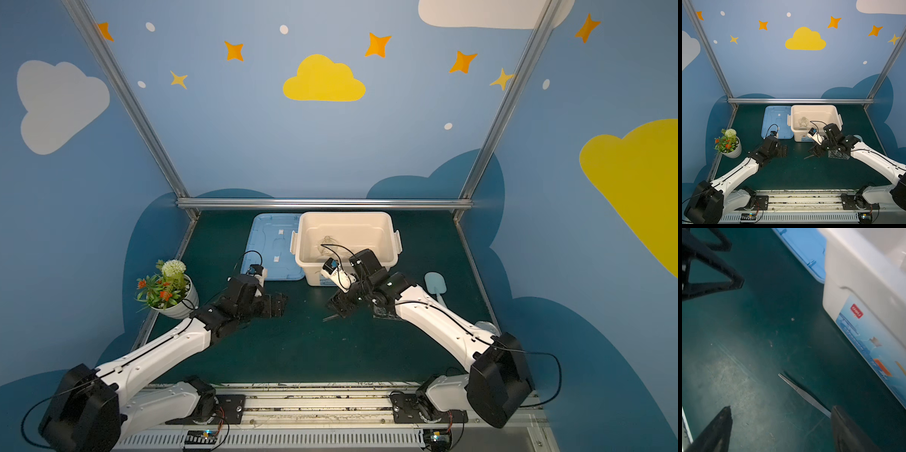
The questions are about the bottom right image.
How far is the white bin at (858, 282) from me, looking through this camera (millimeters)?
128

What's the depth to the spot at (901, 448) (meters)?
0.225

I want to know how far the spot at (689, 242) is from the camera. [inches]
4.5

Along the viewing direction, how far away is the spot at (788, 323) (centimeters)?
27.1

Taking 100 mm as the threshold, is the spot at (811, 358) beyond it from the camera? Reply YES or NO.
YES

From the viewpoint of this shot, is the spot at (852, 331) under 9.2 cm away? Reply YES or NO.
NO

